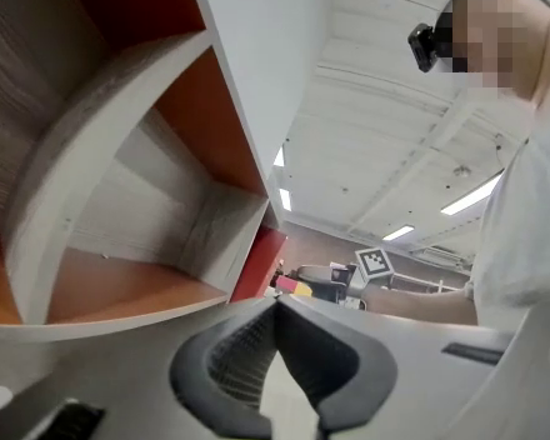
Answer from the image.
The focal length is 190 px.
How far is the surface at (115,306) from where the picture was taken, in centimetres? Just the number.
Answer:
12.4
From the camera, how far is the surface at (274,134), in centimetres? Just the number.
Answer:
68.9
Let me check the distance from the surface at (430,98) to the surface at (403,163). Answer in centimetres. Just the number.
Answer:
106.2
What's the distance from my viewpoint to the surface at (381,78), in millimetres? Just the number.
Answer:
1277
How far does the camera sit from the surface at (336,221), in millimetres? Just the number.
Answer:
5284
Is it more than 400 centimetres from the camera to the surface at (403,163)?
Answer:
nope
